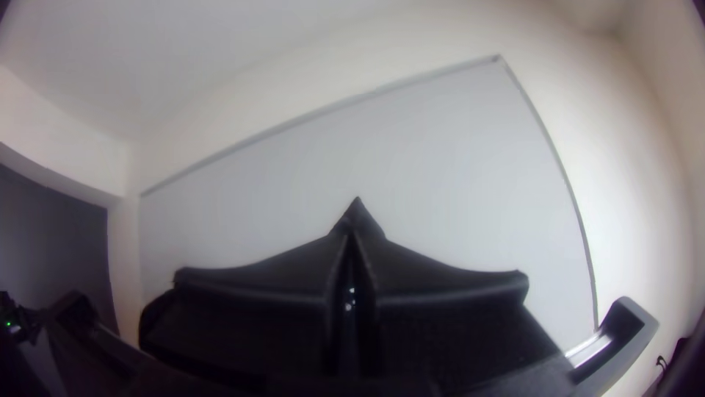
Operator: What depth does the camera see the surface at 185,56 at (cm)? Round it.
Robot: The depth is 88 centimeters.
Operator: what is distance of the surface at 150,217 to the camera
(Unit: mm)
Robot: Its depth is about 929 millimeters.
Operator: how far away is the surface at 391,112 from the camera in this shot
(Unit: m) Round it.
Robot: About 0.80 meters.
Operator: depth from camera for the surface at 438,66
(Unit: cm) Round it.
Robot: It's roughly 81 centimeters from the lens.
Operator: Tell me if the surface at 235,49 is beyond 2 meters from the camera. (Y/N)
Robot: N
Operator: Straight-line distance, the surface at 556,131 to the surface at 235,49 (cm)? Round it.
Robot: roughly 131 centimeters
